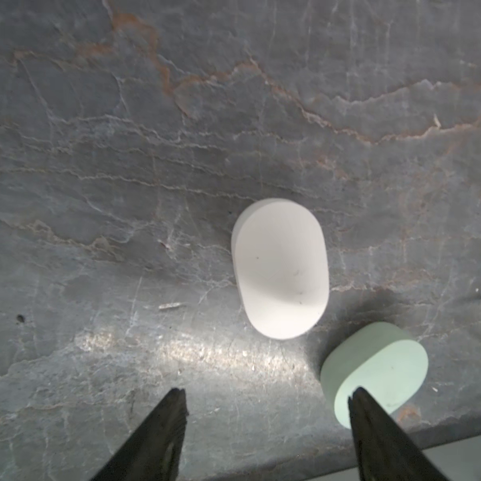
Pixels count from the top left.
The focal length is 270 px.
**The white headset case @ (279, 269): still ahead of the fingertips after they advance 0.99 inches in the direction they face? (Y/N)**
Y

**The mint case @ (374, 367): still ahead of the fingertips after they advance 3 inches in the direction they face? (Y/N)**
N

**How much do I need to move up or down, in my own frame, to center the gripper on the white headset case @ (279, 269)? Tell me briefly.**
Offset is 1.0 inches up.

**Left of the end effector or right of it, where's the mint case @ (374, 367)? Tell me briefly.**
Looks like right.

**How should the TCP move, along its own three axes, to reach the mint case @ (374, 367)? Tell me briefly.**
Shift 2.2 inches right, 1.1 inches down and 1.3 inches forward.

